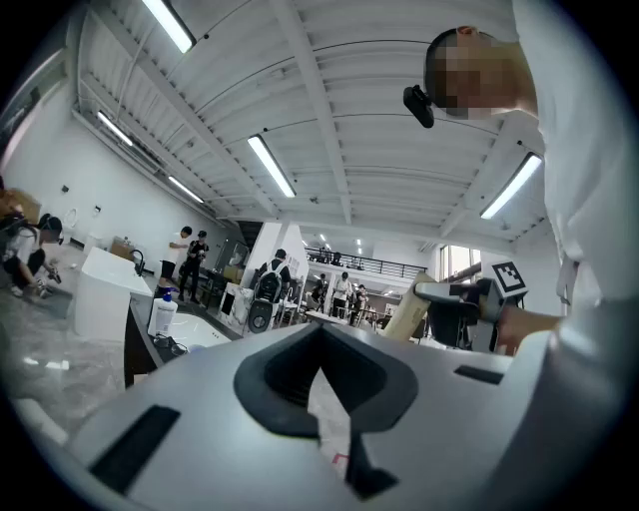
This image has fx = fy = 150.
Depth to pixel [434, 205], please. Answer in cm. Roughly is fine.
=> 207 centimeters
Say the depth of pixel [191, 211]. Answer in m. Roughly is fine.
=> 3.76 meters
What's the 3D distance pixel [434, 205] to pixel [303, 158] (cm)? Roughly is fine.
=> 223 centimeters
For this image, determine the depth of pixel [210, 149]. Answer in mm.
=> 1842 millimeters
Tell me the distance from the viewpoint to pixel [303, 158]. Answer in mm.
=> 2002 millimeters
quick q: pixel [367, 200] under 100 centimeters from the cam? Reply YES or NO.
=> NO
